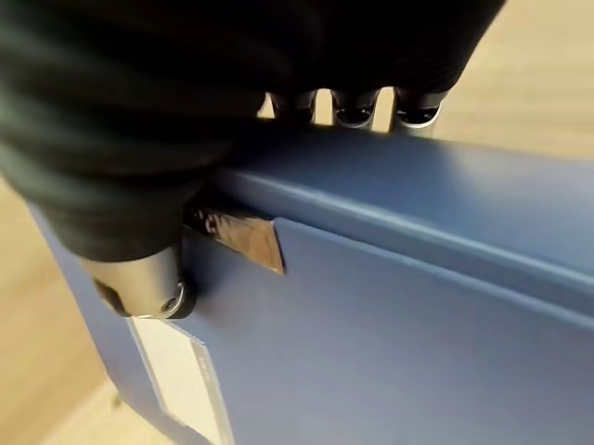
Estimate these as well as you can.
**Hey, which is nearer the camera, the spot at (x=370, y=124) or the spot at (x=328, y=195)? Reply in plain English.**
That's the spot at (x=328, y=195).

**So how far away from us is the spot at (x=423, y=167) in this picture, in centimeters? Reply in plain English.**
Its depth is about 7.3 centimetres.

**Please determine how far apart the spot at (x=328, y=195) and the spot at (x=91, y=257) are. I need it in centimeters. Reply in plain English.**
About 6.2 centimetres apart.

